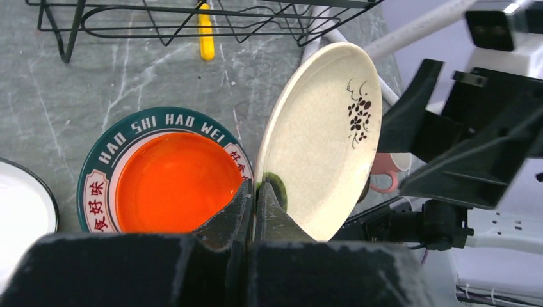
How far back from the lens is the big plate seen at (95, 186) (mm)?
266 millimeters

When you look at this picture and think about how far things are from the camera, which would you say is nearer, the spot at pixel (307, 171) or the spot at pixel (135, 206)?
The spot at pixel (307, 171)

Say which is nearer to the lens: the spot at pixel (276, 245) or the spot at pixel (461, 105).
The spot at pixel (276, 245)

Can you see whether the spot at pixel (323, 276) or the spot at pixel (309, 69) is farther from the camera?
The spot at pixel (309, 69)

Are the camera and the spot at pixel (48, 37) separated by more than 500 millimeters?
No

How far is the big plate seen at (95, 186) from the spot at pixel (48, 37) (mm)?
163 millimeters

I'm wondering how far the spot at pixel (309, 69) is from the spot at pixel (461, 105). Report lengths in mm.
191 millimeters

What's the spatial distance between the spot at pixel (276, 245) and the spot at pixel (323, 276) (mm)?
6 millimeters

